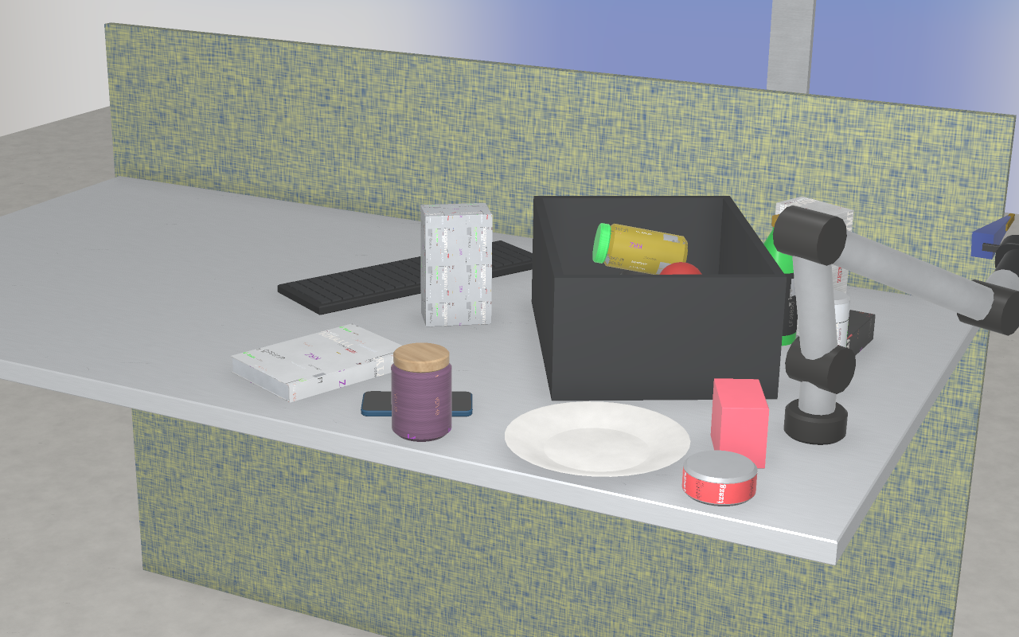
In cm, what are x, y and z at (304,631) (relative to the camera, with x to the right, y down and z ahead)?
(-41.5, 63.5, 322.4)

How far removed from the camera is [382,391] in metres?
2.091

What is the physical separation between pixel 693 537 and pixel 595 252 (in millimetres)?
750

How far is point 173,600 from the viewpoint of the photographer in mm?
3334

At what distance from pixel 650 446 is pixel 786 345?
0.439 meters

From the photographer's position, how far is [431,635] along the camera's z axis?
315.9 cm

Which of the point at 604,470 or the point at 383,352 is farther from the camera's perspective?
the point at 383,352

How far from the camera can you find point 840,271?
230.2cm

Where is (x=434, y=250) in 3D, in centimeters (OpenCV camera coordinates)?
(-10.9, -9.9, 231.4)

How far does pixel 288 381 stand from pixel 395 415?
0.191 meters

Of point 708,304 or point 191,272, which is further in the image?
point 191,272

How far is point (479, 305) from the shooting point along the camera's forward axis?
2.354 meters

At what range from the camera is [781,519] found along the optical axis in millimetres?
1774

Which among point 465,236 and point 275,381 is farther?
point 465,236

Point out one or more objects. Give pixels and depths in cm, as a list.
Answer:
- book (317, 362): 214.2 cm
- plate (597, 439): 196.5 cm

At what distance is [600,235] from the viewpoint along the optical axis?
89.44 inches

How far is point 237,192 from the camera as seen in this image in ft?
9.983

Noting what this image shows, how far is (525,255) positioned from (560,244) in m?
0.222
